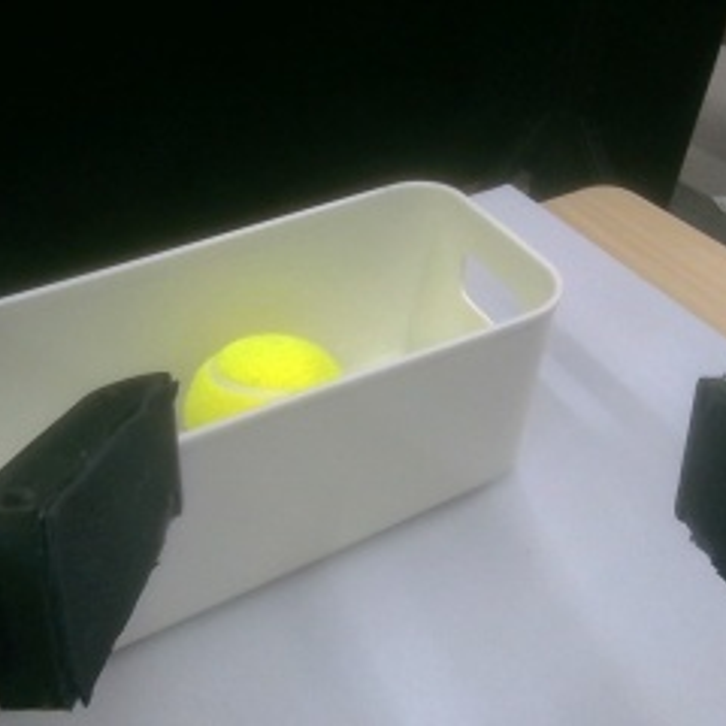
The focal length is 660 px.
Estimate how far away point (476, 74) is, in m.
1.224
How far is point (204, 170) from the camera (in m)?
1.140
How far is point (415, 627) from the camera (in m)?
0.234
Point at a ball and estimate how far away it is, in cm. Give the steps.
Location: (273, 364)
Edges: (186, 395), (320, 347)
Size in pixels = √((320 - 186)² + (395 - 347)²) = 142 px
Real size ≈ 5.4 cm
Distance = focal length · real size / size in pixels = 660 · 5.4 / 142 = 25.1 cm
